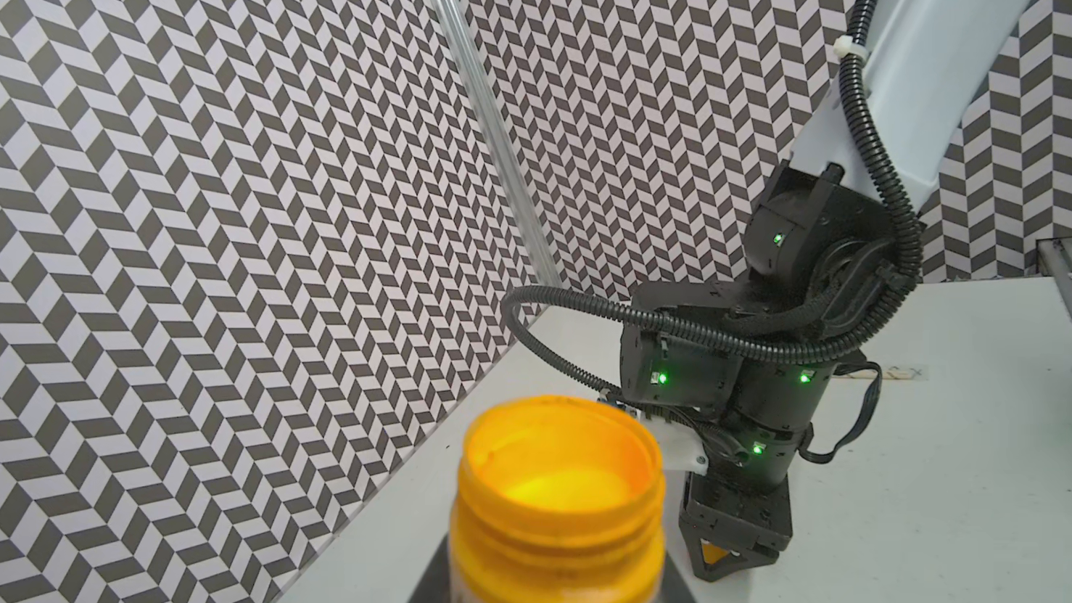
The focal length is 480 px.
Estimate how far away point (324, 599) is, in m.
0.509
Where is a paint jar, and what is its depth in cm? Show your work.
Location: (558, 551)
Opposite edges: (450, 532), (662, 532)
Size in pixels = 662 - 450 = 212 px
Physical size ≈ 3.0 cm
Depth = focal length × physical size / size in pixels = 480 × 3.0 / 212 = 6.8 cm
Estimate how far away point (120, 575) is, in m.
0.461
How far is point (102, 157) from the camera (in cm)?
47.0
